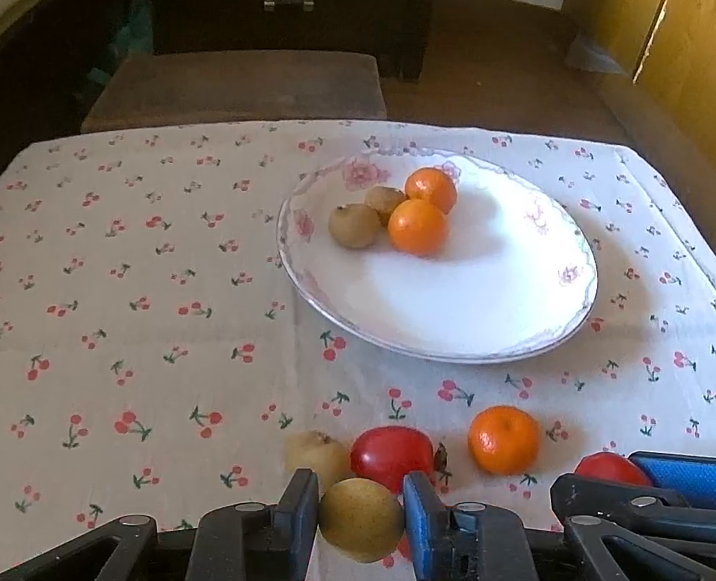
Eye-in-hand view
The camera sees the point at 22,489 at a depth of 19.9 cm.
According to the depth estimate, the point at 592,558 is 7.3 cm from the camera.
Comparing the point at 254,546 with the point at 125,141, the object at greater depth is the point at 125,141.
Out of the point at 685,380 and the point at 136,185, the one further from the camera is the point at 136,185.
